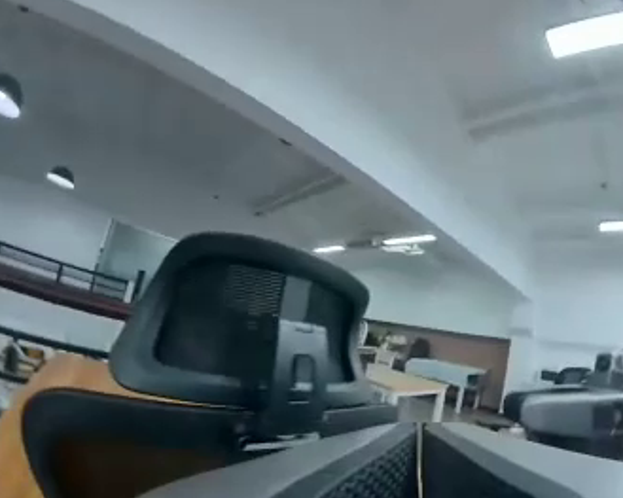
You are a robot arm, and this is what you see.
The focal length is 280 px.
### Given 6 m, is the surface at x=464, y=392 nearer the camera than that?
yep

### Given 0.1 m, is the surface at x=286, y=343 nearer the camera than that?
nope

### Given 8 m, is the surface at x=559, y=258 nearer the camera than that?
yep

